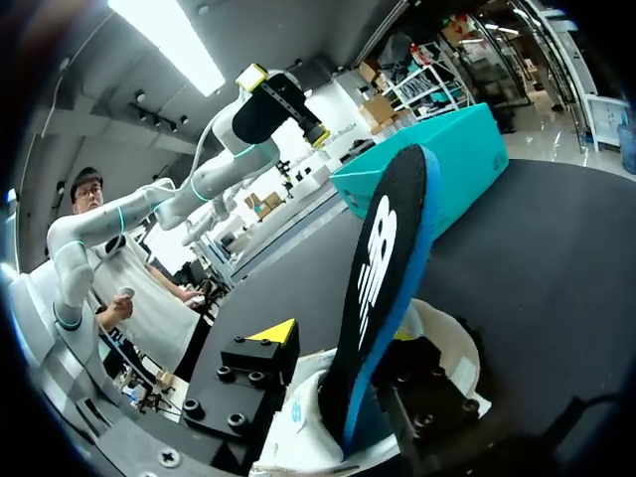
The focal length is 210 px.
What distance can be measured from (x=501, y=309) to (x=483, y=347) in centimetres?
4.3

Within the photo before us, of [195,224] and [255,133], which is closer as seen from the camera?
[255,133]

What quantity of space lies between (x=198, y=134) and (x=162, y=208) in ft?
15.532

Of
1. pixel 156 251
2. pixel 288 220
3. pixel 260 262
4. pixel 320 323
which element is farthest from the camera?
pixel 156 251

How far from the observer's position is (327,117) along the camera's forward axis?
164.79 inches

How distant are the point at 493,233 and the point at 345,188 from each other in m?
0.353

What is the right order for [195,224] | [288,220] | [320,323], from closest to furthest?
[320,323], [288,220], [195,224]

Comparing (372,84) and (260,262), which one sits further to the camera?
(372,84)

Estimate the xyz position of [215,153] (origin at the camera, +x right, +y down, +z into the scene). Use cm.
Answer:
(-270.7, -211.3, 396.0)

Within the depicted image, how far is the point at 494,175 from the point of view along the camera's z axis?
296 mm

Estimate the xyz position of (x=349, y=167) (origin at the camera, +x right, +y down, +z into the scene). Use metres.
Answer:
(0.051, -0.231, 0.594)

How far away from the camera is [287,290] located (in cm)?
49.9

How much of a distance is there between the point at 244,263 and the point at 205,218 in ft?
2.581

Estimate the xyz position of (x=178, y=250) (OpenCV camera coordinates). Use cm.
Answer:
(-396.2, 15.9, 433.1)

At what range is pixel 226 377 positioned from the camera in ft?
0.200

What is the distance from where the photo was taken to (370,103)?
2.166 m

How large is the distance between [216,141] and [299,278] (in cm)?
492.2

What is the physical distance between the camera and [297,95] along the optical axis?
0.762 ft

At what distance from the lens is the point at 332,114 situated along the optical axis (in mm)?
4185

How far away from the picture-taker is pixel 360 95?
13.308 feet

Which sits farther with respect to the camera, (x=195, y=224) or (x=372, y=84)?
(x=372, y=84)

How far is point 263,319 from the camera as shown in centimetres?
45.1

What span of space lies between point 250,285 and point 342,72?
5.316 meters
